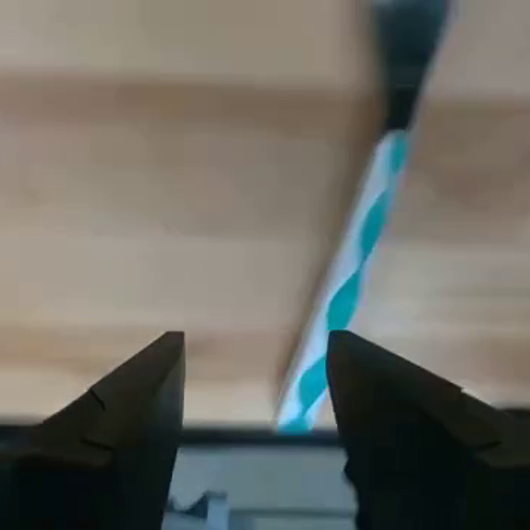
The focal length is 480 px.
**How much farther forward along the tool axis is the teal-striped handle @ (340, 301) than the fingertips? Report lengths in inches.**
I'd say 1.7 inches.

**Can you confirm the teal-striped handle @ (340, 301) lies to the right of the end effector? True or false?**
True

